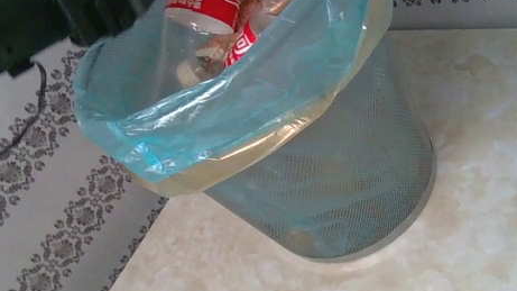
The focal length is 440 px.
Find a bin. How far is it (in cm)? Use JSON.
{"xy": [340, 182], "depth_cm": 36.5}
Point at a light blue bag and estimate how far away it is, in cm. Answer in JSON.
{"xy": [228, 103], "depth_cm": 26.3}
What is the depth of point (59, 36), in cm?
29.3
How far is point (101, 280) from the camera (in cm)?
74.1
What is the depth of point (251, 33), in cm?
35.1
